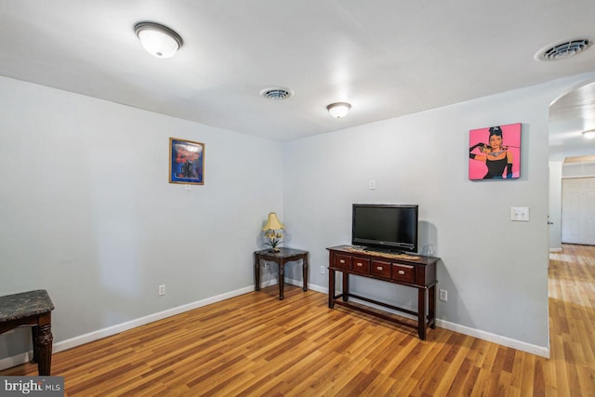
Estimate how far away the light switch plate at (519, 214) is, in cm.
246.3
